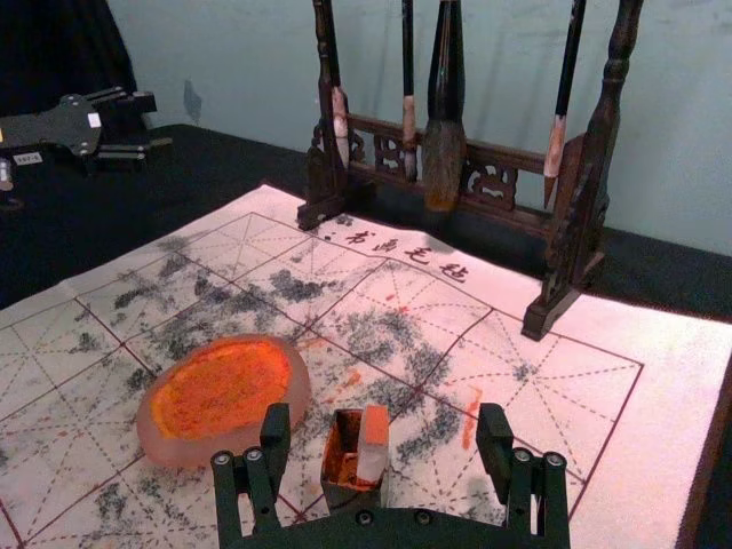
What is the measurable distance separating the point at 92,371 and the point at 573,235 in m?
0.34

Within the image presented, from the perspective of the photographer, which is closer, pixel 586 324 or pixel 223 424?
pixel 223 424

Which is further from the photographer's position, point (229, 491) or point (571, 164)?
point (571, 164)

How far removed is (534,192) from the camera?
43.2 centimetres

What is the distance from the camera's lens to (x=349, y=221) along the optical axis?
46.0 centimetres

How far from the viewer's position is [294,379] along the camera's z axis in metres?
0.27

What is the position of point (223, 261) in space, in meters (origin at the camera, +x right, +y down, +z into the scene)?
(-0.131, -0.013, 0.420)

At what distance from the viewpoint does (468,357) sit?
284 mm

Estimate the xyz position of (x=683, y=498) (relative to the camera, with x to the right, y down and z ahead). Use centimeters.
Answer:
(14.8, 10.4, 20.7)

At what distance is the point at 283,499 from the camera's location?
226mm

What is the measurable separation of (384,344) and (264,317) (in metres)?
0.10

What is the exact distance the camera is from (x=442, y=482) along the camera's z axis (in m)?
0.22

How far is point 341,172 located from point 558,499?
368mm

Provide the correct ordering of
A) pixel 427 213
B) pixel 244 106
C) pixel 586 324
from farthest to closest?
1. pixel 244 106
2. pixel 427 213
3. pixel 586 324

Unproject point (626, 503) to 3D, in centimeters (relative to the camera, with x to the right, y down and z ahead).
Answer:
(12.2, 10.7, 20.7)

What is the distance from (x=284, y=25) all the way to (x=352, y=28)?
118 millimetres

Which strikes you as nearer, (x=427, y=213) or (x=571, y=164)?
(x=571, y=164)

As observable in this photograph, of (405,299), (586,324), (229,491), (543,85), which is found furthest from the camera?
(543,85)

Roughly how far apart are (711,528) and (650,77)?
0.30 metres

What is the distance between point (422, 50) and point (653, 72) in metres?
0.21

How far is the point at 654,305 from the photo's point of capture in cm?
30.8

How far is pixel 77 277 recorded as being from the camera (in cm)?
41.9

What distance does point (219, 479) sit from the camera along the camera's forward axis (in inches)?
5.20
